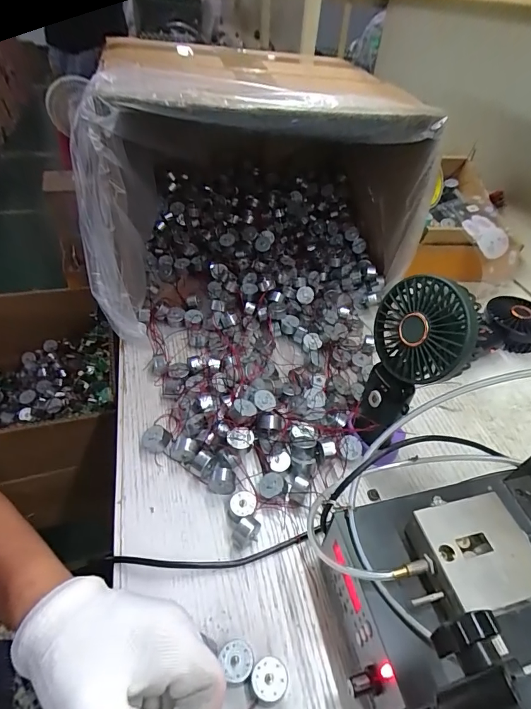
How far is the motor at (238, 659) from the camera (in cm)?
26.9
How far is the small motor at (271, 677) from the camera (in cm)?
26.4
